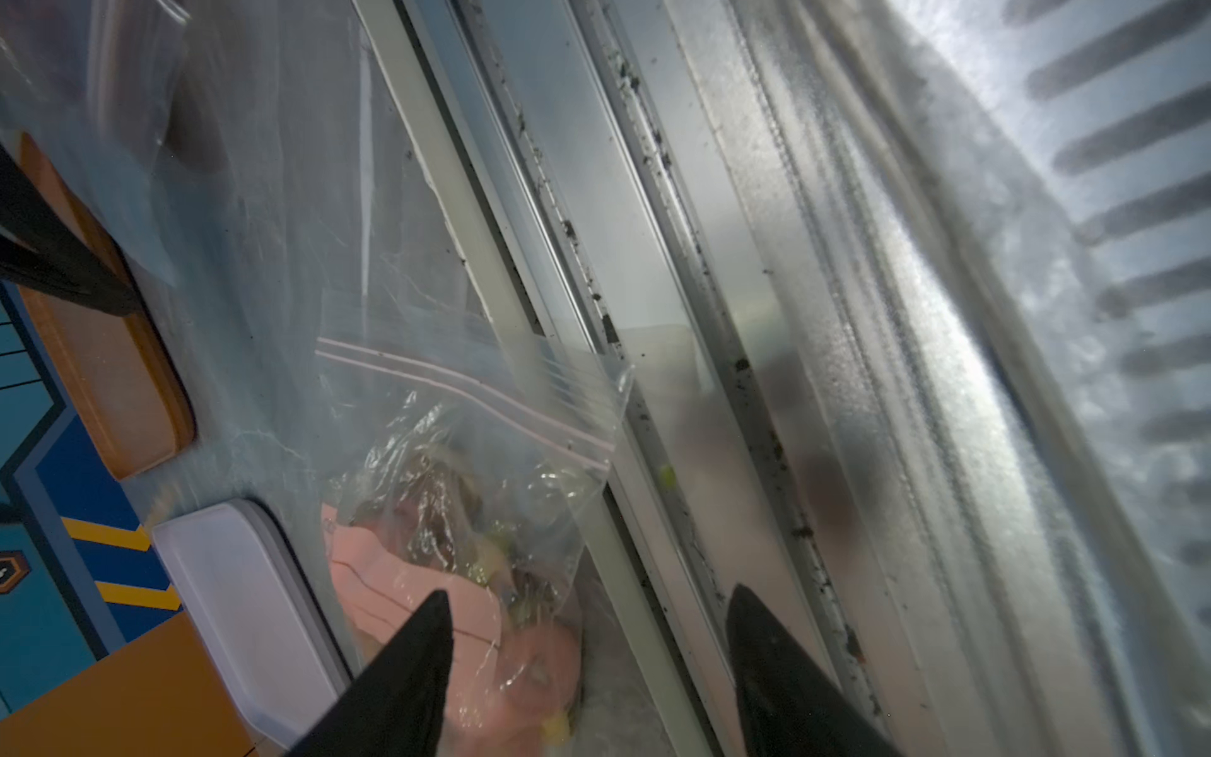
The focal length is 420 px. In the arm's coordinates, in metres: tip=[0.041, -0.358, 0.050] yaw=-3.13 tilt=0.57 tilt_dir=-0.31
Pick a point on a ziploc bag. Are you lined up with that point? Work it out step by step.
Ziploc bag: at (477, 424)
Spot straight below the gripper: (657, 521)
Error right in the image ≈ -0.068 m
Error up in the image ≈ 0.015 m
Image right, in the arm's axes = (cos(yaw), sin(yaw)) = (cos(-3.13), sin(-3.13)) = (-1.000, -0.012)
Image up, in the arm's axes = (-sin(yaw), cos(yaw)) = (0.012, -1.000)
Move = error right × image right + error up × image up = -0.068 × (-1.000, -0.012) + 0.015 × (0.012, -1.000) = (0.068, -0.014) m
New position = tip + move = (0.041, -0.358) + (0.068, -0.014) = (0.109, -0.372) m
Distance to move = √(0.068² + (-0.014)²) = 0.069 m
Lined up (within 0.02 m)? 0.069 ≥ 0.02, so no
